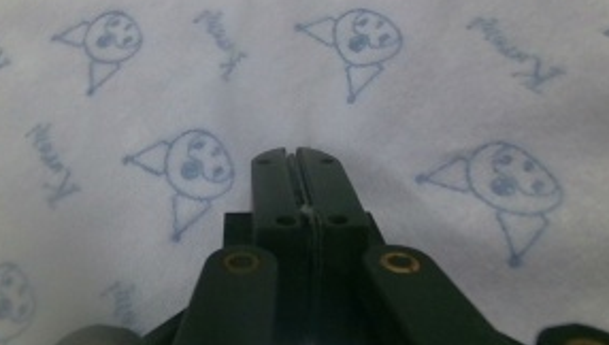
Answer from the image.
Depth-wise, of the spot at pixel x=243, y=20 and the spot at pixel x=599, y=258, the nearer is the spot at pixel x=599, y=258.
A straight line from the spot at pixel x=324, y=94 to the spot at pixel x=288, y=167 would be 4 cm long.
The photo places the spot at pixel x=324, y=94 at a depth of 14 cm.
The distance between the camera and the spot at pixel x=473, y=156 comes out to 13 cm.
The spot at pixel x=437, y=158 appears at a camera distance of 13 cm.
